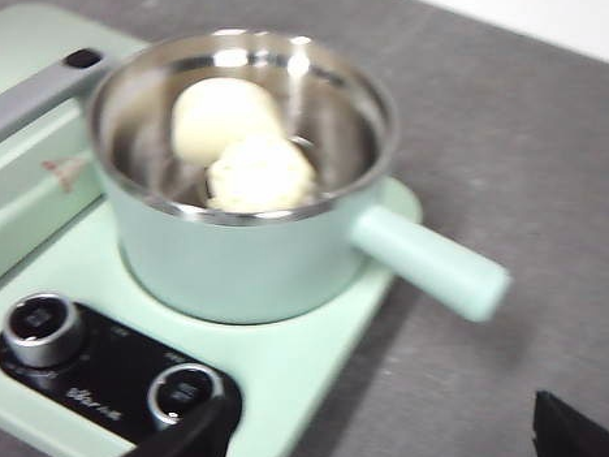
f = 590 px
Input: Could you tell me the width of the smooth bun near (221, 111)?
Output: Approximately 42 mm
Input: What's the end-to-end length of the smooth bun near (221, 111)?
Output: Approximately 61 mm
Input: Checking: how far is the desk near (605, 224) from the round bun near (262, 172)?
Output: Approximately 323 mm
